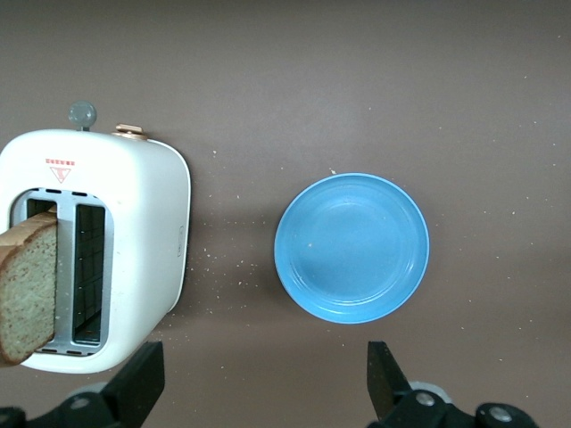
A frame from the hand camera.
(1) Which way does the bread slice near (28, 245) travel if it's shoved inward, toward the photo's middle, right or left?
Solution: Right.
(2) Suppose the frame were flipped horizontally; would the bread slice near (28, 245) then be leftward of the toaster near (118, 186)?
Solution: No.
